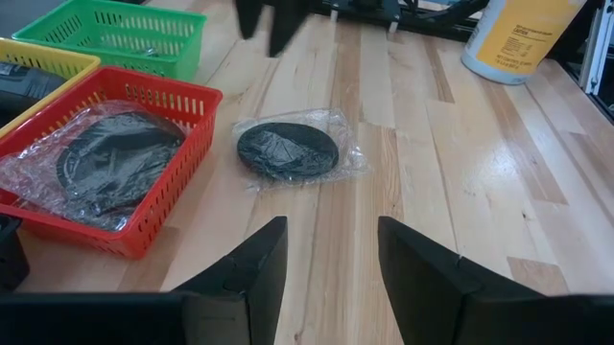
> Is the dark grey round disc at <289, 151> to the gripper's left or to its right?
left
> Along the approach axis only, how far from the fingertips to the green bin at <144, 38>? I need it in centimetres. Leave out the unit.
32.0
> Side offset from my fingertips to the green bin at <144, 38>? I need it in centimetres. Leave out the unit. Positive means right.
-21.6
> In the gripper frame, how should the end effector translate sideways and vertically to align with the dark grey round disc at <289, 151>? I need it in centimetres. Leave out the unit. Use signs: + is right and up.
-3.0, -2.5
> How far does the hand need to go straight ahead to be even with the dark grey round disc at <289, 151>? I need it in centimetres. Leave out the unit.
19.2
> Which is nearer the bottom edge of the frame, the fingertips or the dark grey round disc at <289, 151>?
the fingertips
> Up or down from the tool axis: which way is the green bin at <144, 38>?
up
